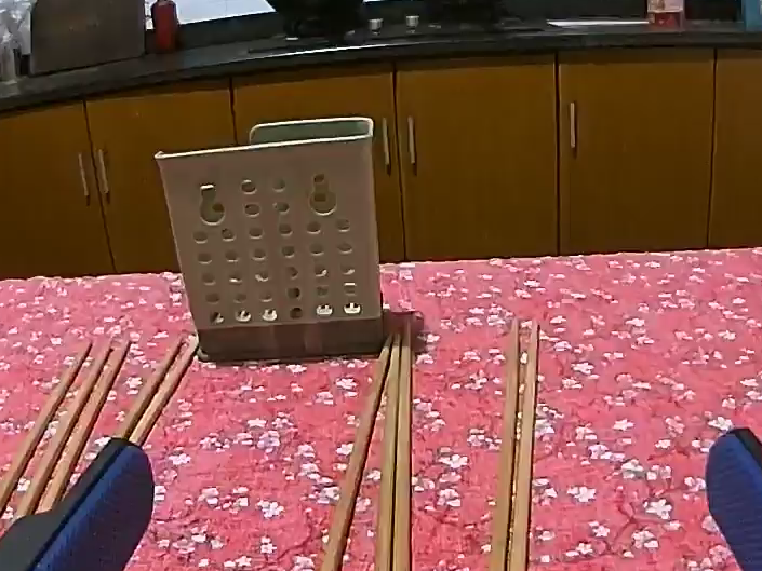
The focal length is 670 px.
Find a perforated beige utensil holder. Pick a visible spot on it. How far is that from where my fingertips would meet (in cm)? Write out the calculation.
Where the fingertips would meet: pixel (436, 432), depth: about 12.9 cm
Perforated beige utensil holder: pixel (272, 217), depth: about 39.2 cm
Forward = object depth - fingertip depth = 39.2 - 12.9 = 26.3 cm
Right of the fingertips: about -9.6 cm
Down from the fingertips: about -5.5 cm
Total distance = sqrt(forward^2 + right^2 + down^2) = sqrt(26.3^2 + (-9.6)^2 + (-5.5)^2) = 28.5 cm
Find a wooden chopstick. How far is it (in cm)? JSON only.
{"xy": [513, 344], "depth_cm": 42.5}
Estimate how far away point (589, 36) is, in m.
1.46
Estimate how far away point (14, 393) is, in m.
0.38
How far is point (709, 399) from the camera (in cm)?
34.9
